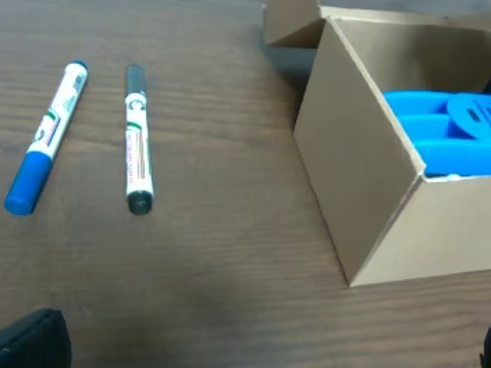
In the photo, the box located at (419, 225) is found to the right of the gripper.
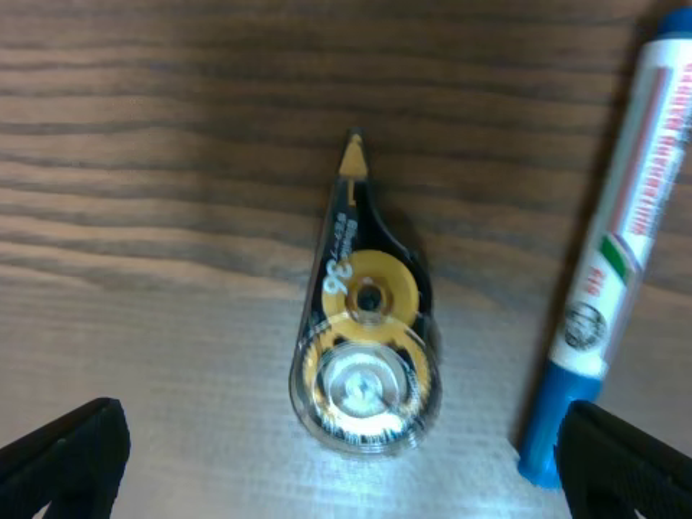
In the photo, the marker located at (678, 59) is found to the right of the gripper.
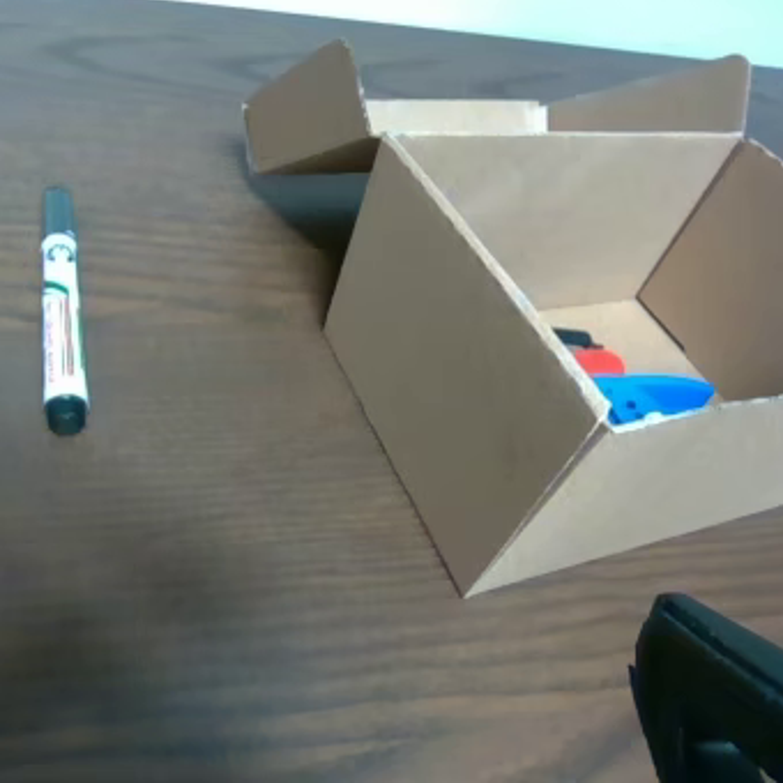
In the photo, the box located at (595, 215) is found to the right of the gripper.
